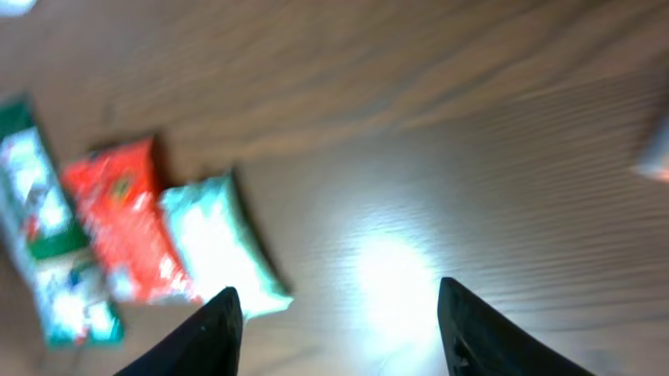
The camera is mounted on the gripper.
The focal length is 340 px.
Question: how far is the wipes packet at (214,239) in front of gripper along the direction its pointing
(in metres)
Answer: The fingertips would come level with the wipes packet at (214,239) after a forward move of 0.170 metres.

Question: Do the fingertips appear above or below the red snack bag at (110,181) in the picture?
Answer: In the picture, the fingertips are below the red snack bag at (110,181).

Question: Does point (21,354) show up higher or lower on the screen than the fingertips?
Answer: In the picture, point (21,354) appears lower than the fingertips.

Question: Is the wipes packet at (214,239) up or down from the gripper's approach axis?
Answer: To aim directly at the wipes packet at (214,239), the end effector must shift, in its own frame, down.

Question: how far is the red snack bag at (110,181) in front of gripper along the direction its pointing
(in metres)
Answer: The fingertips would come level with the red snack bag at (110,181) after a forward move of 0.211 metres.

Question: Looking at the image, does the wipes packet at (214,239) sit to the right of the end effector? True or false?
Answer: False

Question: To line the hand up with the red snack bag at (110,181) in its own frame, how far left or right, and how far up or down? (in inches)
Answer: To line the gripper up with the red snack bag at (110,181) in its own frame, it should move 8.1 inches left and 2.1 inches down.

